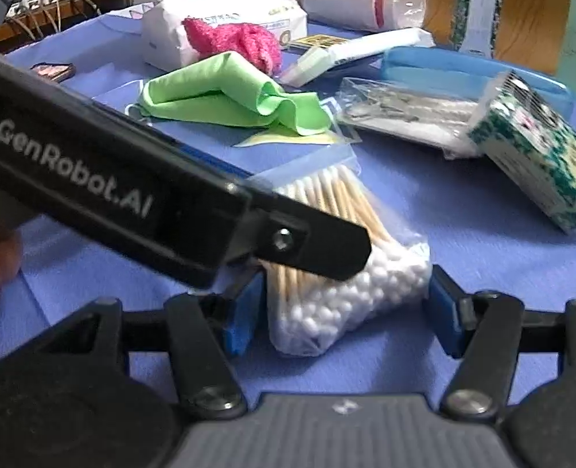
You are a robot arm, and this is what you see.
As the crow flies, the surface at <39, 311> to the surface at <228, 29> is 25.0 cm.
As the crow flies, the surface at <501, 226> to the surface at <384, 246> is 9.6 cm.
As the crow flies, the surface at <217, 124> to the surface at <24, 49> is 45.4 cm.
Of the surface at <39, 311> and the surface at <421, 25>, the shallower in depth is the surface at <39, 311>.
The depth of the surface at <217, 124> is 27.7 cm.
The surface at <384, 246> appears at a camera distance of 12.4 cm.
